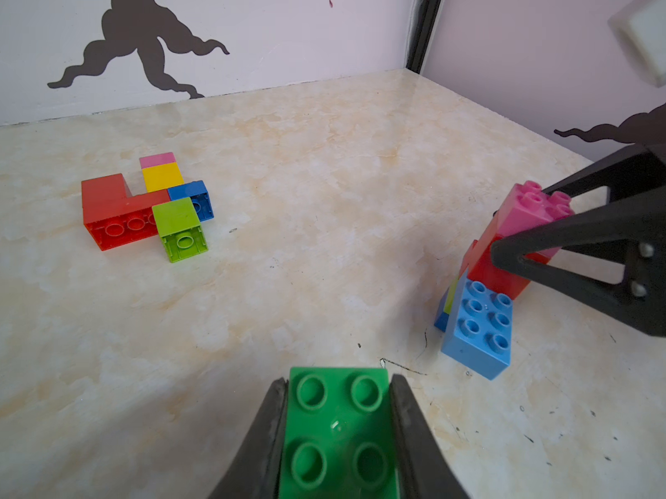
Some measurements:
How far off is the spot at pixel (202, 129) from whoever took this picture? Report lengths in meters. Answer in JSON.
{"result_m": 0.387}
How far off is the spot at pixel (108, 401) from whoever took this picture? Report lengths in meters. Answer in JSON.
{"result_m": 0.175}
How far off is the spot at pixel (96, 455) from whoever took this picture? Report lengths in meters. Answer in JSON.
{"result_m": 0.160}
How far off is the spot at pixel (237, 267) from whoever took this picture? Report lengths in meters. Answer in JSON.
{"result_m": 0.249}
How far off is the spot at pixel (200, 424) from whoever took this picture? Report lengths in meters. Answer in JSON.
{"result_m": 0.175}
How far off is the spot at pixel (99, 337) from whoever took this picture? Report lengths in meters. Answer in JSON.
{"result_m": 0.198}
